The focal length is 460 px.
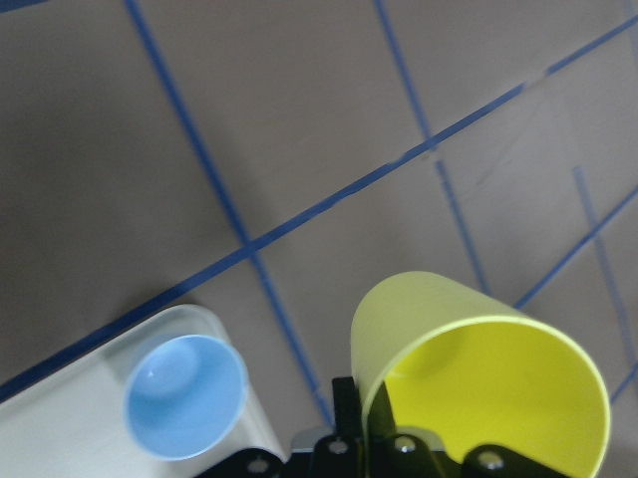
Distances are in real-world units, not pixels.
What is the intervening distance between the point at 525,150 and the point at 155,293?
0.539 meters

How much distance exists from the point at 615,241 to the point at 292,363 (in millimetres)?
651

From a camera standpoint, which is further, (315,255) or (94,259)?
(315,255)

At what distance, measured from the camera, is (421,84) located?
21.57 inches

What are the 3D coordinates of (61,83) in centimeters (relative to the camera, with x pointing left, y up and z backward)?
(19.4, 11.5, -34.0)

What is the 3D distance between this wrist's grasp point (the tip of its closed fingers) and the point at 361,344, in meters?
0.025

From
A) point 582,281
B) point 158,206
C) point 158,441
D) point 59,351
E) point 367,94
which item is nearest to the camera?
point 158,441

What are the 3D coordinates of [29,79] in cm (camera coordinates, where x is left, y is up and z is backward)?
(21.1, 11.4, -32.9)

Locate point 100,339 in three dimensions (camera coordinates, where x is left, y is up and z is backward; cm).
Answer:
(16.7, -7.5, -34.4)

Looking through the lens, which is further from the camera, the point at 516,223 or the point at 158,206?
the point at 516,223

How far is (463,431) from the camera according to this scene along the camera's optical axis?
0.655 ft

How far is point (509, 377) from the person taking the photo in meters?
0.195

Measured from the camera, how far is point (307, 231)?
0.453 meters

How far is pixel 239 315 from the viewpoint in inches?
16.13

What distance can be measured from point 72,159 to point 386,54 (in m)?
0.347

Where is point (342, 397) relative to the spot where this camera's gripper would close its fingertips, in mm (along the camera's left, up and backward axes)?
(6, 9, 16)

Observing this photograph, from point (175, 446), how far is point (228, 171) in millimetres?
225

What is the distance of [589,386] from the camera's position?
0.163 metres

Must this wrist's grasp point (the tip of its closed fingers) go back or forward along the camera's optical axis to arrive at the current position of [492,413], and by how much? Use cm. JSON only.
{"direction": "forward", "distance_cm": 3.6}

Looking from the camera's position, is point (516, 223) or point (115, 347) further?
point (516, 223)

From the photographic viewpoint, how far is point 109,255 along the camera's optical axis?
353mm

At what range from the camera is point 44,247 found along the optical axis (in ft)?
1.081

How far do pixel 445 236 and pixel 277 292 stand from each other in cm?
23.6

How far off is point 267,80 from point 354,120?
105mm

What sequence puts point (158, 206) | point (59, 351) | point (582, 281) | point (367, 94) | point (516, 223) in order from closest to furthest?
point (59, 351), point (158, 206), point (367, 94), point (516, 223), point (582, 281)

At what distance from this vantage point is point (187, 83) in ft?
1.290

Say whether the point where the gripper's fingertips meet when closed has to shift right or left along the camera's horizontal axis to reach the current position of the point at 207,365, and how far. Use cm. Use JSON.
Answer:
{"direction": "left", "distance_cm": 9.8}
